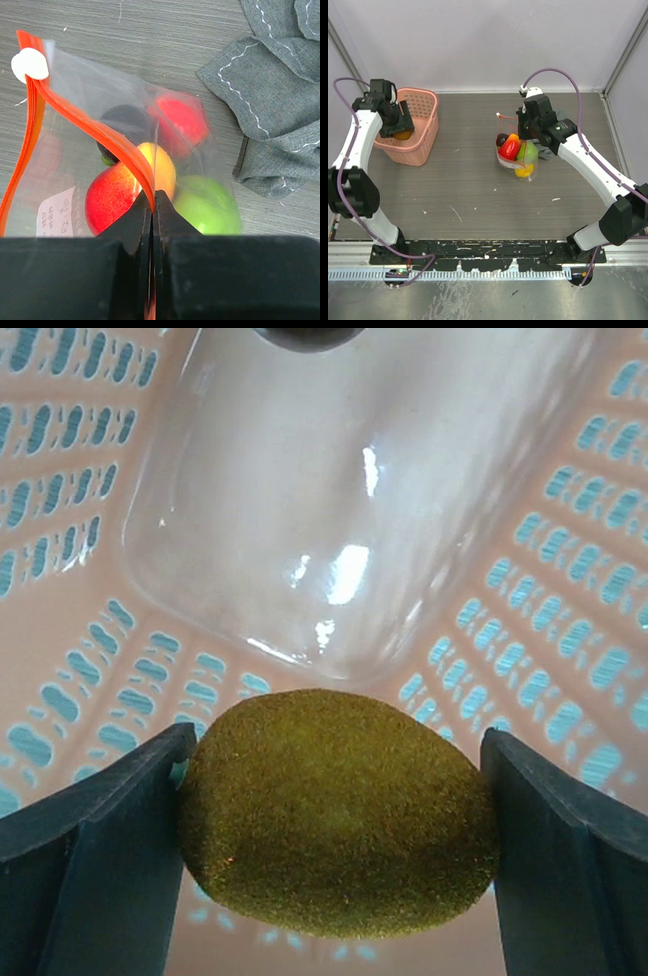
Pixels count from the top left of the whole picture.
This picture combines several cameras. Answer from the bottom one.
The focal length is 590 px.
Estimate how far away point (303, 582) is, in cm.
28.6
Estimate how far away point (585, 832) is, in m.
0.08
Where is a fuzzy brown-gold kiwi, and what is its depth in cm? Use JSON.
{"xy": [336, 813], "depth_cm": 10.8}
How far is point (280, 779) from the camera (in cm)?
11.1
